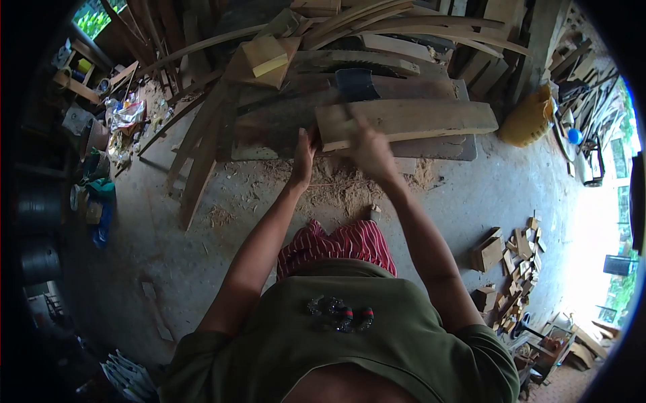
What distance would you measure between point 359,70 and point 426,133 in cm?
24.6

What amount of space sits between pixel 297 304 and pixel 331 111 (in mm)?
380

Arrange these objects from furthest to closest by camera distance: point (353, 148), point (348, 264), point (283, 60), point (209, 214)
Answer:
point (209, 214) > point (283, 60) > point (348, 264) > point (353, 148)

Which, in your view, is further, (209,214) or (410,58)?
(209,214)

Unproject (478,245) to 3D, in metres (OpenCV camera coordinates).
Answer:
(1.152, 0.323, 1.273)

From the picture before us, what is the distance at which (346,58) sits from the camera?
1.514 feet

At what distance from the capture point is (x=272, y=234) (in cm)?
35.9

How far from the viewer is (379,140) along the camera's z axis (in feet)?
1.158

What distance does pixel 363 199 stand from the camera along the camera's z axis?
1.331 metres

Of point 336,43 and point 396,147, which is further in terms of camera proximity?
point 336,43

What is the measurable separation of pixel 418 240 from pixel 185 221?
1421 millimetres

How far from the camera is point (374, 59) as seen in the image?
466mm

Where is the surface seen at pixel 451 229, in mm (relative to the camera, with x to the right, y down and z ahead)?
(911, 196, 1339)

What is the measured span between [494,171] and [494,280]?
0.985 metres

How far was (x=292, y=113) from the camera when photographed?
48.8cm

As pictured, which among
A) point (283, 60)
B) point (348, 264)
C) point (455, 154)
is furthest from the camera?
point (455, 154)

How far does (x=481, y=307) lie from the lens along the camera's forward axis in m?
1.217

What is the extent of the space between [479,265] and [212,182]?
2087 mm

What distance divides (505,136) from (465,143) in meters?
1.634

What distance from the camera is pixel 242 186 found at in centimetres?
130.7

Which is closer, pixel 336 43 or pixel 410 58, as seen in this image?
pixel 410 58

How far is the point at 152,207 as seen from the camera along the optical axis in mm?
1225

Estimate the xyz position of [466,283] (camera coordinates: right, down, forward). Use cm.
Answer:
(114.7, 67.3, 135.0)
